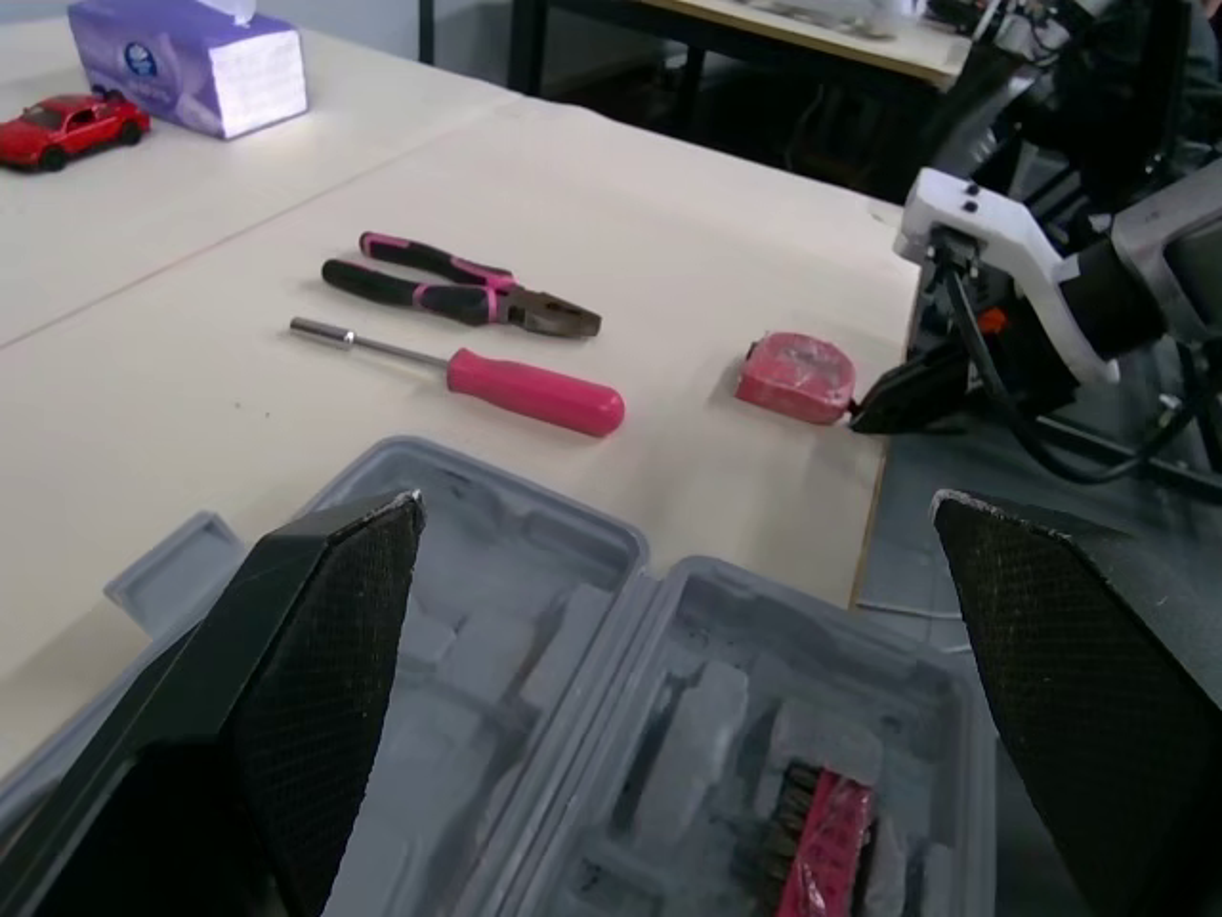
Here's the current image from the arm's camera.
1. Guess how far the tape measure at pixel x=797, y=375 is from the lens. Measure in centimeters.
40.5 centimeters
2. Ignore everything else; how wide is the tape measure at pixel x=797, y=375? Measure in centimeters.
6.0 centimeters
